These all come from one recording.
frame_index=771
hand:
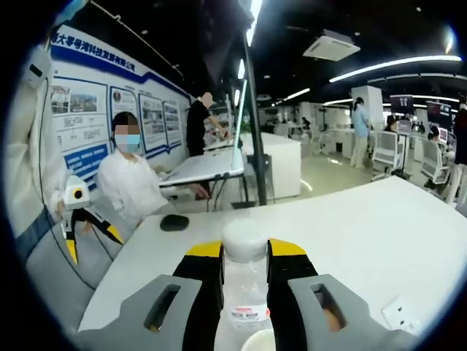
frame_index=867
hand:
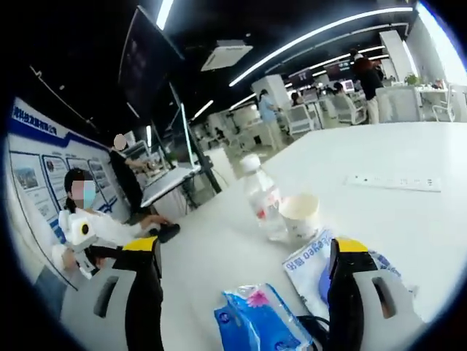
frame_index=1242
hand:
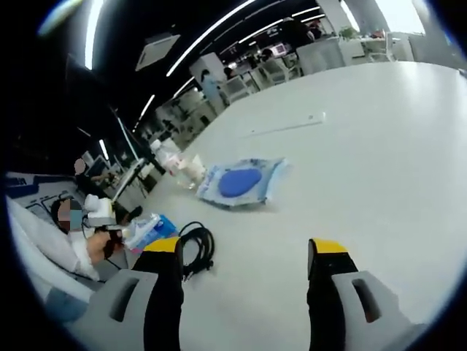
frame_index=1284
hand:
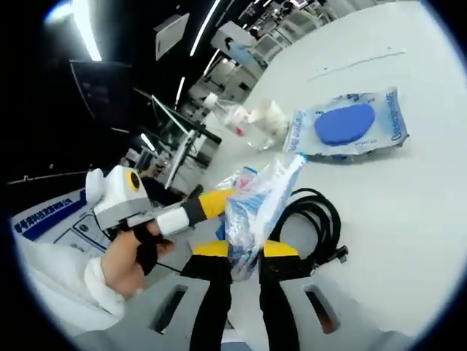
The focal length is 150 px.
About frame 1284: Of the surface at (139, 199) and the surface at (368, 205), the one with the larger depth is the surface at (139, 199).
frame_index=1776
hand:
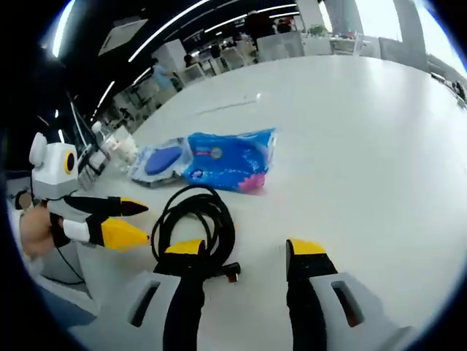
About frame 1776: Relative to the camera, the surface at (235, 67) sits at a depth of 237.7cm.
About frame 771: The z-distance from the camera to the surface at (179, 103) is 418.2cm.
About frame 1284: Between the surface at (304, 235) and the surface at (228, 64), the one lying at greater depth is the surface at (228, 64).
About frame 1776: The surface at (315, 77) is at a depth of 35.6cm.
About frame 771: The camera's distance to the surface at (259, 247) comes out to 9.3cm.
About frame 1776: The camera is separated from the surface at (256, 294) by 9.8cm.
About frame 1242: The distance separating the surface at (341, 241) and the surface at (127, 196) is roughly 205.2cm.
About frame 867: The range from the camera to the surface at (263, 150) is 437.6cm.
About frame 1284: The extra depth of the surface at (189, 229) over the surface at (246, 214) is 6.8cm.
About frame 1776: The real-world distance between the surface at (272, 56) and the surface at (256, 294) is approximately 161.6cm.
